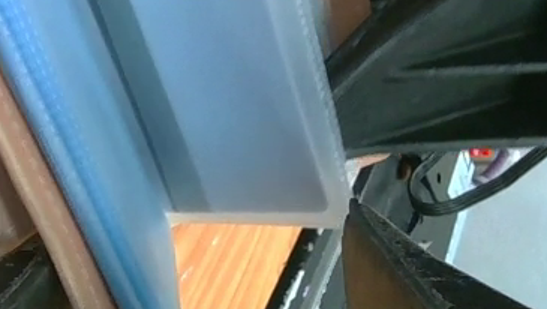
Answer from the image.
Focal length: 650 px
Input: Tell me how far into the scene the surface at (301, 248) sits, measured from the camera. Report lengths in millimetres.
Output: About 261 mm.
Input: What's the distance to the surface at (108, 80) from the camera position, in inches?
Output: 4.8 in from the camera.
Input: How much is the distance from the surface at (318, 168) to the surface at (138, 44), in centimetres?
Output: About 4.4 cm, straight-line.
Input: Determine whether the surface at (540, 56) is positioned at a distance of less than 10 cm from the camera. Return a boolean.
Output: false
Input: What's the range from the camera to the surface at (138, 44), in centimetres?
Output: Looks like 12.3 cm.
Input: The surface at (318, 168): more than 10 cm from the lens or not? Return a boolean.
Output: true
